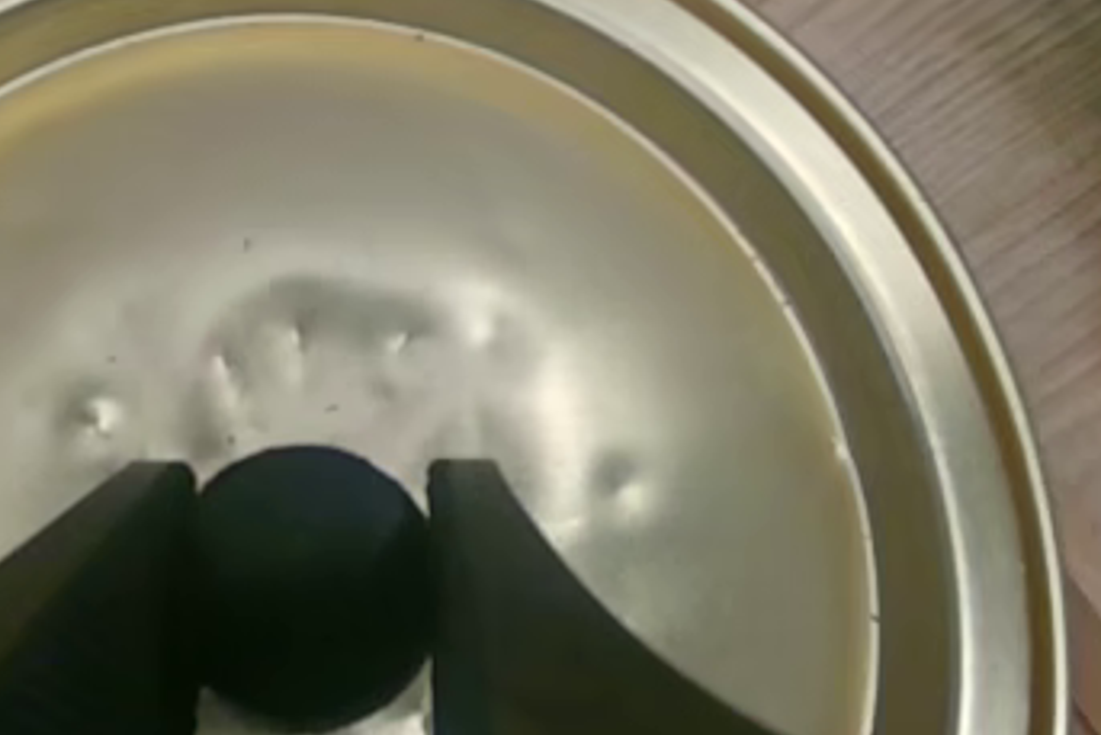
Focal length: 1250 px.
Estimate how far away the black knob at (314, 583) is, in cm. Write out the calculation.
Real size: about 2.6 cm
Opposite edges: (314, 447), (314, 730)
Size in pixels = 730 - 447 = 283 px
Distance = focal length * real size / size in pixels = 1250 * 2.6 / 283 = 11.5 cm
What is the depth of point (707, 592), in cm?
13.9
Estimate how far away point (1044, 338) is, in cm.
22.4
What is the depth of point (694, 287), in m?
0.152
